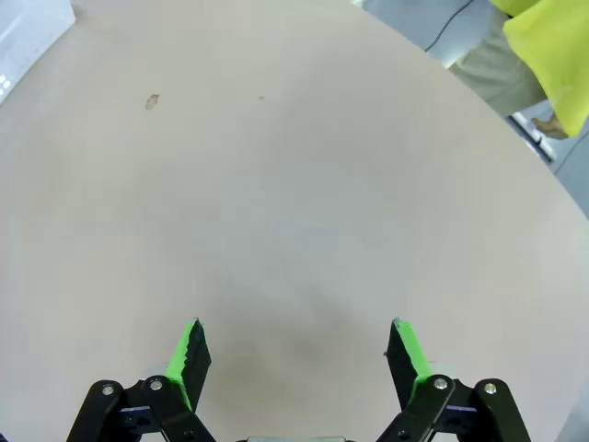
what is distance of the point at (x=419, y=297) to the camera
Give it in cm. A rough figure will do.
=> Somewhere near 27 centimeters.
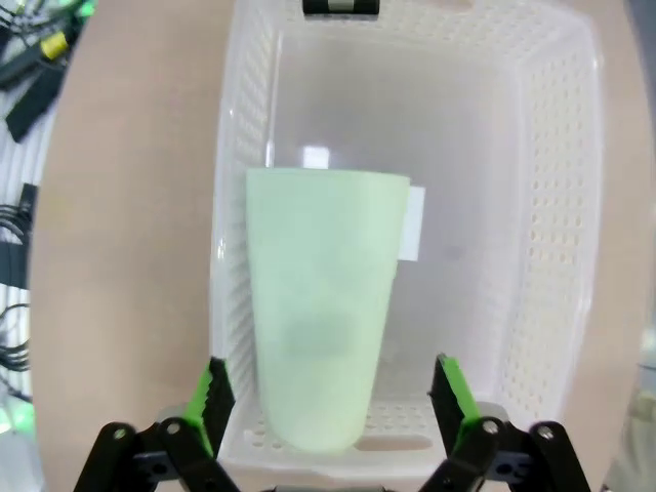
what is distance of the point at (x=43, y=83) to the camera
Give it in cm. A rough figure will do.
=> Somewhere near 38 centimeters.
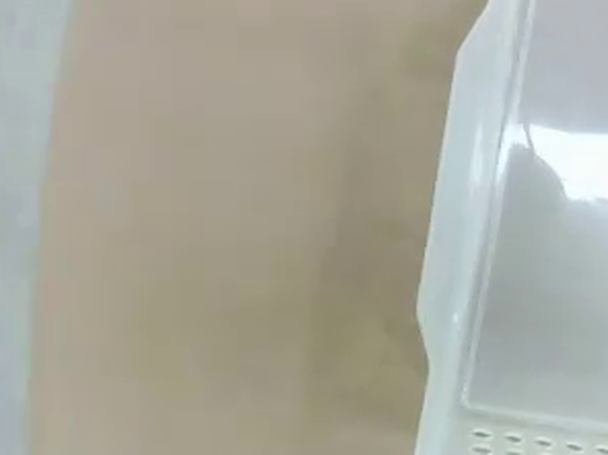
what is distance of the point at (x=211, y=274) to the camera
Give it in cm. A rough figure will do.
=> Somewhere near 29 centimeters.
